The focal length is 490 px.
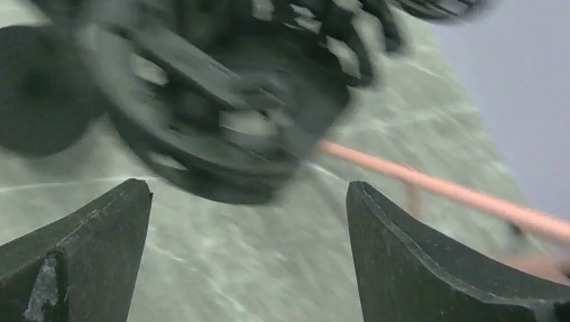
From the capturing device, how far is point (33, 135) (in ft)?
1.275

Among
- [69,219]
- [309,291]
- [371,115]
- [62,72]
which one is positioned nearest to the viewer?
[69,219]

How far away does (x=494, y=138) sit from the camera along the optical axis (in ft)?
2.214

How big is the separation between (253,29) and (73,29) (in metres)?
0.095

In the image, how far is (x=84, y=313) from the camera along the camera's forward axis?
100mm

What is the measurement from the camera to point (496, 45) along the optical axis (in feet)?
2.008

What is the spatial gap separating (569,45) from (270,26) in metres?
0.489

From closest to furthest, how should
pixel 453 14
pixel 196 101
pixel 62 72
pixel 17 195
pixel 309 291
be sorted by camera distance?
pixel 196 101, pixel 453 14, pixel 62 72, pixel 17 195, pixel 309 291

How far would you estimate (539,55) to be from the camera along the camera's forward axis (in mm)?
576

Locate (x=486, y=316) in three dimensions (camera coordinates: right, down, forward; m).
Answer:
(0.023, 0.018, 0.058)

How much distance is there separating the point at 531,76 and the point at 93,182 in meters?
0.513

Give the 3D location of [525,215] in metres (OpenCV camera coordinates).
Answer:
(0.175, 0.039, 0.364)

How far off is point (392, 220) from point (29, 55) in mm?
379

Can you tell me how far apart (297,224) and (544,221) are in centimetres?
24.9

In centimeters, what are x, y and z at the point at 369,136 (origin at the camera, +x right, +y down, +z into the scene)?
(10.2, -3.1, 59.5)

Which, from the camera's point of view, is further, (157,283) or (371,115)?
(371,115)

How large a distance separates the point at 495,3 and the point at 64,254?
24.22 inches

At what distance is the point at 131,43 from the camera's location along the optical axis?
0.138m

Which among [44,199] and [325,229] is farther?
[325,229]

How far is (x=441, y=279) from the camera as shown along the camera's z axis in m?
0.077

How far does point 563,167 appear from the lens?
0.614 metres

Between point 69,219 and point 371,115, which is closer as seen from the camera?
point 69,219

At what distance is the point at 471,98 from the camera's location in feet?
2.211
